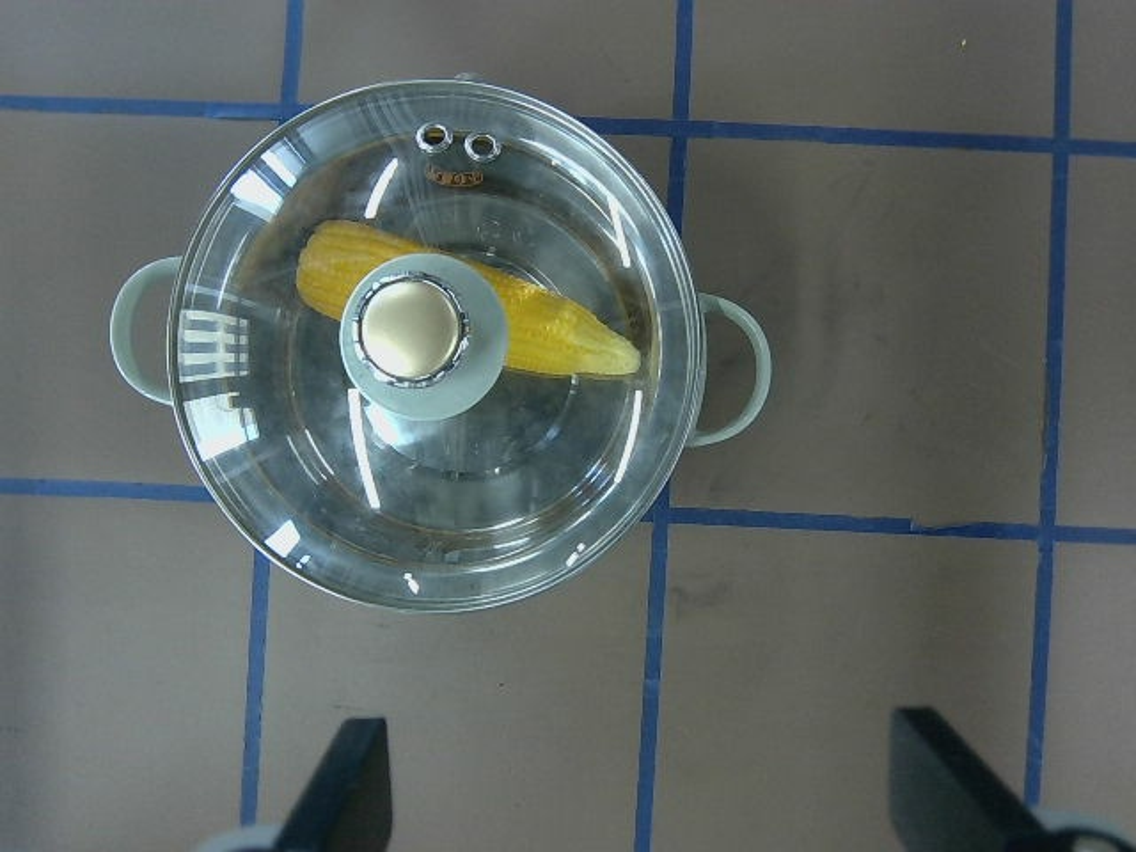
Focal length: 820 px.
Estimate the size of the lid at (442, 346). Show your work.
Physical size ≈ 24.5 cm
Opposite edges: (171, 346), (703, 346)
Size in the image = 703 - 171 = 532 px
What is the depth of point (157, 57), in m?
0.508
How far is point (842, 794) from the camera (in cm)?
50.2
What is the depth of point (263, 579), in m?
0.508
